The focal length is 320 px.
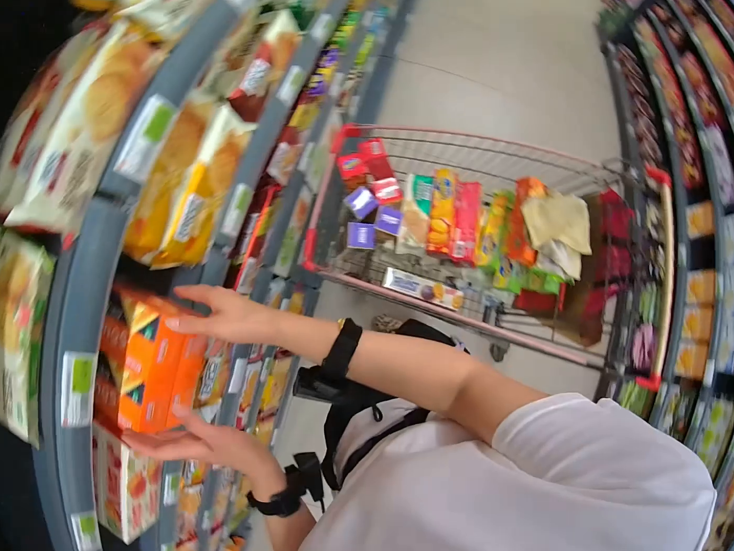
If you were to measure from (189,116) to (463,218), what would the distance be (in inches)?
25.44

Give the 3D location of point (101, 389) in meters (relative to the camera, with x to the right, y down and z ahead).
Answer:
(-0.346, 0.148, 0.296)

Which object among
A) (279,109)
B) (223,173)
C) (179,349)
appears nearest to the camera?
(179,349)

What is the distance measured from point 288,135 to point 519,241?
0.56 m

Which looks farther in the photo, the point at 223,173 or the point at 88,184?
the point at 223,173

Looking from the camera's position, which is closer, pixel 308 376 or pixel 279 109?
pixel 308 376

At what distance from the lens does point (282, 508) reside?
0.955ft

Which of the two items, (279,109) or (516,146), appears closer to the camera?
(279,109)

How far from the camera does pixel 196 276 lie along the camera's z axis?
1.463 ft

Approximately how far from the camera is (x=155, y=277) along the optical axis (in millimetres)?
434

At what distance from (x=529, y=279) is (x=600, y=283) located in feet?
0.61

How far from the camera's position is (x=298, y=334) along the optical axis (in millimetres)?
317

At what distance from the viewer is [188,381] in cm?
38.3

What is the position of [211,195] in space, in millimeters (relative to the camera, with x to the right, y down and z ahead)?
(-218, -115, 409)

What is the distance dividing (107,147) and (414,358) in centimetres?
35.3

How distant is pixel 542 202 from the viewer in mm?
615

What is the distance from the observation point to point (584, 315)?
0.64 m

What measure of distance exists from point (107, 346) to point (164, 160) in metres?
0.25

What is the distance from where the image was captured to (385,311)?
1247 mm

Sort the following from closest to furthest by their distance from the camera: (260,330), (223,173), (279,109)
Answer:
(260,330) → (223,173) → (279,109)

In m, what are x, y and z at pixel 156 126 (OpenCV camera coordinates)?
(-0.197, -0.146, 0.237)

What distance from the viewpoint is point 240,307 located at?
1.053 feet

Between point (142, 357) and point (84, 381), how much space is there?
9.5 centimetres
